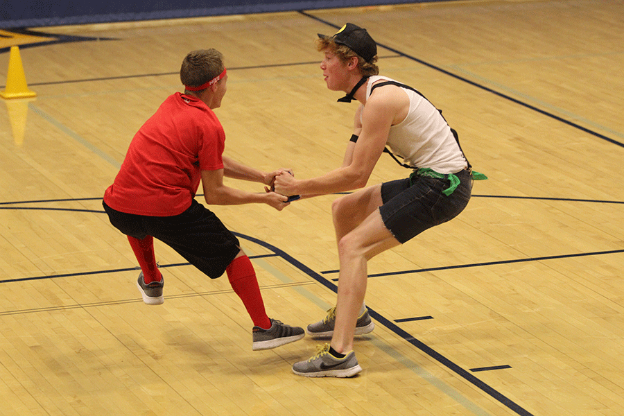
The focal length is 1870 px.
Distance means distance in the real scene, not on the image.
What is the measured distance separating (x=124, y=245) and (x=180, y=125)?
3421 mm

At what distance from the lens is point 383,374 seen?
834 cm

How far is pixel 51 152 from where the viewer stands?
14.6 metres

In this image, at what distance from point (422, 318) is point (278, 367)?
1.25m

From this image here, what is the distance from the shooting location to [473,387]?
8.09m

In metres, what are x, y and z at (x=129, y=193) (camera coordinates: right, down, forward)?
(-0.78, -0.06, 7.96)

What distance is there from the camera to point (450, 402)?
784cm

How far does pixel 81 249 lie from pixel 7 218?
1037mm

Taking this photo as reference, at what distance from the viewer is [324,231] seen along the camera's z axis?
38.8 feet

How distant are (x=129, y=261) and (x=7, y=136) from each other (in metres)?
4.84

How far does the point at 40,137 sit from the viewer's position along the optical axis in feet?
50.1

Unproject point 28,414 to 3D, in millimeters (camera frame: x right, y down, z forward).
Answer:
(-1137, 829, 7477)

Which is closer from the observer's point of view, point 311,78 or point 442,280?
point 442,280

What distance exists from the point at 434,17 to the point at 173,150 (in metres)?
17.8

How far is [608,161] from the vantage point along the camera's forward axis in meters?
14.7

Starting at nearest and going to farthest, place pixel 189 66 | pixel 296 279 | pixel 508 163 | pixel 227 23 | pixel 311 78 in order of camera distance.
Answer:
pixel 189 66 < pixel 296 279 < pixel 508 163 < pixel 311 78 < pixel 227 23

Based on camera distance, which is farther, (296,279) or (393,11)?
(393,11)

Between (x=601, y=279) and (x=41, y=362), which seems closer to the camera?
(x=41, y=362)

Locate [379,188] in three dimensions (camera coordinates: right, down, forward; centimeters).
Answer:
(32, -9, 880)

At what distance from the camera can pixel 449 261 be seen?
10914mm

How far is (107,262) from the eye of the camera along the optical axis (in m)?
10.7

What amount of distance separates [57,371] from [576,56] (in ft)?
46.4

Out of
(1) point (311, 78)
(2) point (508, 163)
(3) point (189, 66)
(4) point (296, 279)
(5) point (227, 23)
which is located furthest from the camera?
(5) point (227, 23)
